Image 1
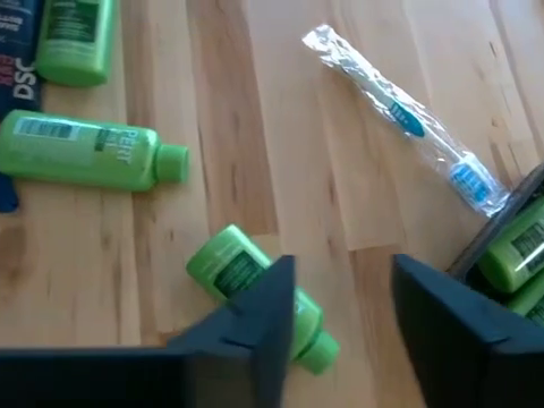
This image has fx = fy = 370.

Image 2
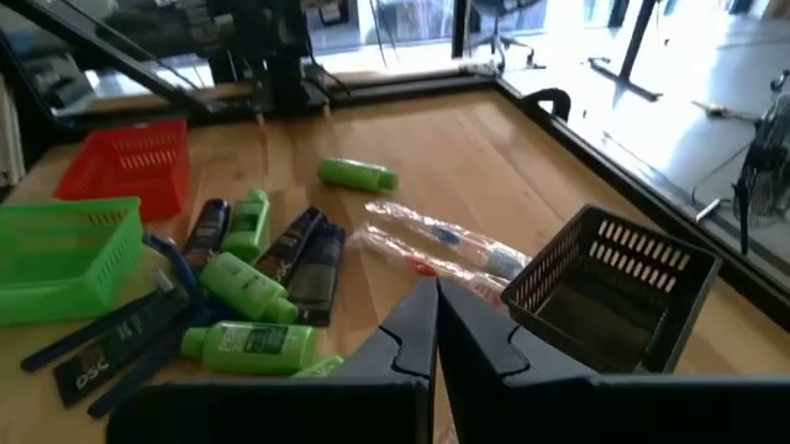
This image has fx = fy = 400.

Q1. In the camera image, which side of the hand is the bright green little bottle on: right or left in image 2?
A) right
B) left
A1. B

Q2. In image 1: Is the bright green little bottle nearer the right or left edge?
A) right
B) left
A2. B

